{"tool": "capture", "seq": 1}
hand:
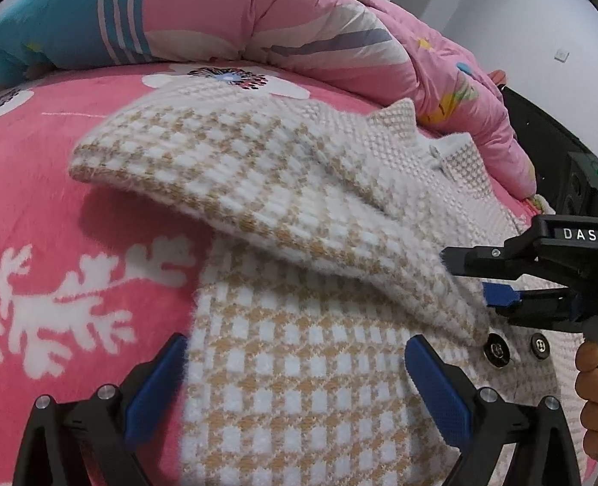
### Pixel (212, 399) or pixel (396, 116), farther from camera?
Pixel (396, 116).

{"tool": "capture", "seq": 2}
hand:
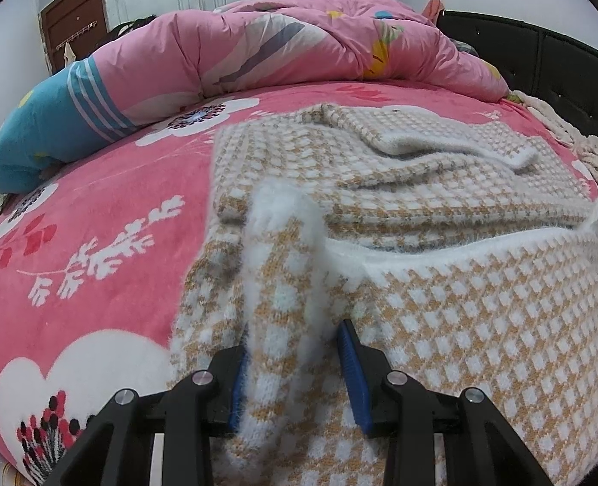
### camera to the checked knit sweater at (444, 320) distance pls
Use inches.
~4 inches.

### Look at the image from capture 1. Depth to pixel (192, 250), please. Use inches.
~5 inches.

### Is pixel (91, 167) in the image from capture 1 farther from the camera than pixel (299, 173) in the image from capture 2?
No.

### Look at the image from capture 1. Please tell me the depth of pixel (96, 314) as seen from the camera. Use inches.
~3 inches.

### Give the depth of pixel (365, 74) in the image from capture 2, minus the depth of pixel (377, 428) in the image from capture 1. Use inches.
20 inches.

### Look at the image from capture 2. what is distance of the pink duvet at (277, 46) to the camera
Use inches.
~19 inches.

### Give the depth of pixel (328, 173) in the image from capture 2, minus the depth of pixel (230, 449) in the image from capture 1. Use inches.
5 inches.

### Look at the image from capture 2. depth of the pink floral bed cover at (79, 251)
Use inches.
~7 inches.

